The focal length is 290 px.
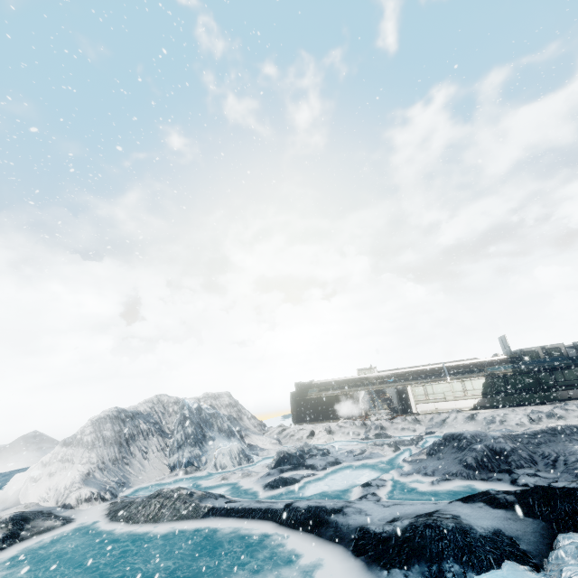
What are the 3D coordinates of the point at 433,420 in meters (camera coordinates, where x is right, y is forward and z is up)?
(13.43, 26.78, -12.18)

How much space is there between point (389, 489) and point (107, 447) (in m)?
19.5

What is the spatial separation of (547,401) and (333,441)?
64.0 feet

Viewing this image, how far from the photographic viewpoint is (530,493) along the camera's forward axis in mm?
9008

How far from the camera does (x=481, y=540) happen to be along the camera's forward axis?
7391mm

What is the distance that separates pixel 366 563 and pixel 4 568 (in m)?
13.0

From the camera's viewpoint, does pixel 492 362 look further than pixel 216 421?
Yes

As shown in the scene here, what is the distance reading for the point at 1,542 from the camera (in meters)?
12.0

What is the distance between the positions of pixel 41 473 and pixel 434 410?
32740 millimetres

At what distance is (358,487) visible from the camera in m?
13.9

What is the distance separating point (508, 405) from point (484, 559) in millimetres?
25979

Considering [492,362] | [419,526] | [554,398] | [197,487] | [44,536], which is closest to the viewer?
[419,526]

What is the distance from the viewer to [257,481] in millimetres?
16656

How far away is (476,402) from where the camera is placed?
2806cm

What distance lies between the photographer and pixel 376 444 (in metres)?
21.2

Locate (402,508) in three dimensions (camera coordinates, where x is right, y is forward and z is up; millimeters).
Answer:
(4047, 10320, -7853)

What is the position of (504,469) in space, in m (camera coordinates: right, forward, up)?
(9.57, 12.84, -8.00)

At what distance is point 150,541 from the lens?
1145 centimetres

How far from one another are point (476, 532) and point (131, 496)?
1836cm

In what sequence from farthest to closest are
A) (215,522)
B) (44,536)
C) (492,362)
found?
(492,362)
(44,536)
(215,522)

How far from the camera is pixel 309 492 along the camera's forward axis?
14.9 metres

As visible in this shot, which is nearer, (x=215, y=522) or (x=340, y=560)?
(x=340, y=560)
